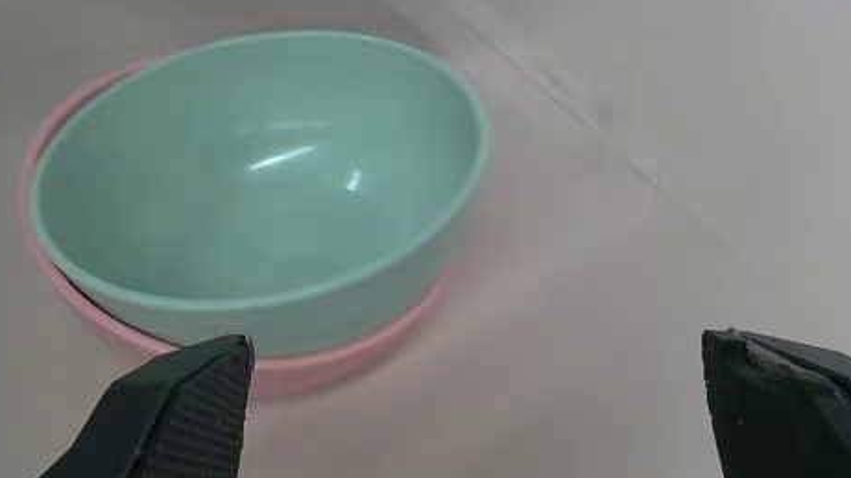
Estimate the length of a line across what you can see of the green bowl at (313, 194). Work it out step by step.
Physical span ≈ 13.7 cm
Edge pixels: (41, 158), (462, 215)
Apparent span = √((462 - 41)² + (215 - 158)²) = 425 px
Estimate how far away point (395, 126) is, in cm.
29.0
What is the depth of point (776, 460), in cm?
8.0
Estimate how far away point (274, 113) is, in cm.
29.2
